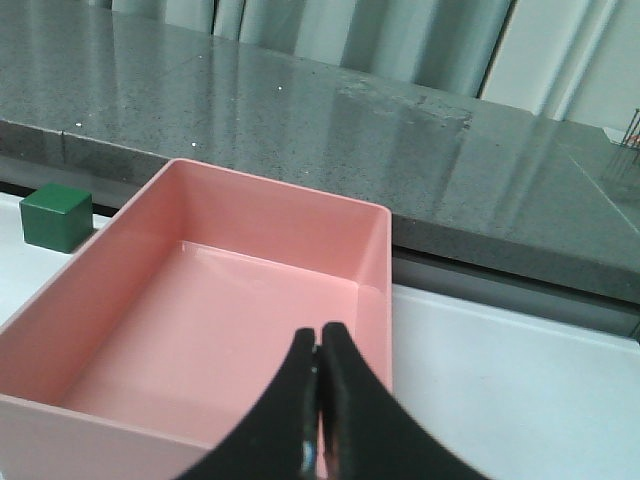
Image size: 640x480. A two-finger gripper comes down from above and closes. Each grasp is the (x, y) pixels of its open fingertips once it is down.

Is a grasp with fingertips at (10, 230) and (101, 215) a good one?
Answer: No

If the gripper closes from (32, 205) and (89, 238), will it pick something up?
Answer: Yes

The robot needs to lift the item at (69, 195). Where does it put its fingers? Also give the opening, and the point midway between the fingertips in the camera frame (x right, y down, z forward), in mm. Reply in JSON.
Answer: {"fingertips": [[17, 221], [79, 236]], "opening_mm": 66, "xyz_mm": [-279, 1, 516]}

